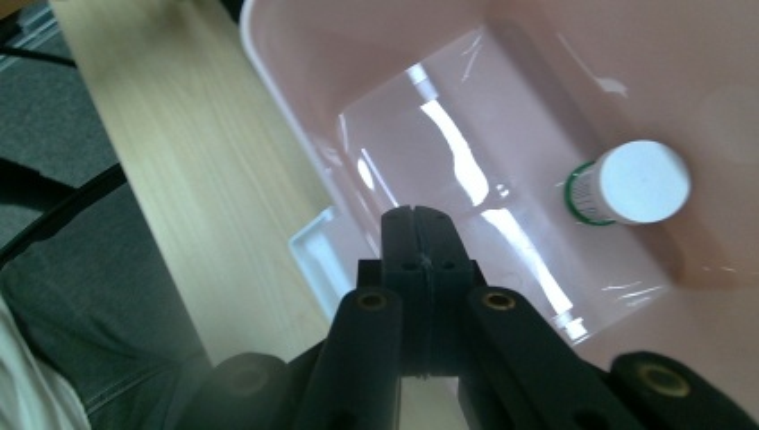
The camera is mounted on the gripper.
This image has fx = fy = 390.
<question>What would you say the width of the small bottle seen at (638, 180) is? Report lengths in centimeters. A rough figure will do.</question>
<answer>4 centimeters</answer>
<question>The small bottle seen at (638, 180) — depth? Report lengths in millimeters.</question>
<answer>186 millimeters</answer>
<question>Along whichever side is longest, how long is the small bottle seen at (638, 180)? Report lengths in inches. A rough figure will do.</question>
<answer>3 inches</answer>
